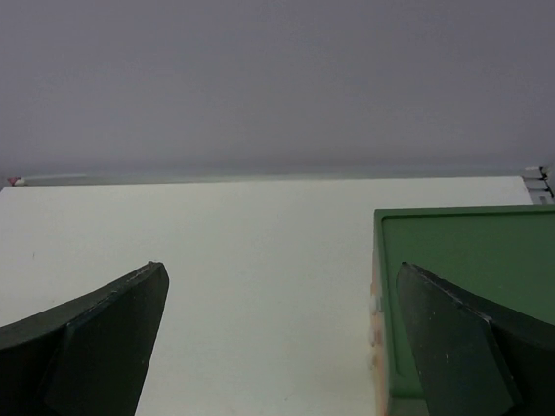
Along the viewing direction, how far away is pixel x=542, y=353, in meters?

Relative to the camera, pixel x=542, y=353 sits at a depth of 0.063m.

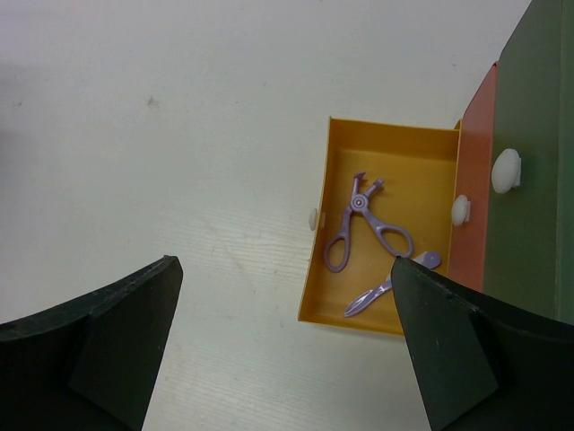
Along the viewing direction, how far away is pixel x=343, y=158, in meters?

Relative to the camera, pixel x=343, y=158 sits at a depth of 0.368m.

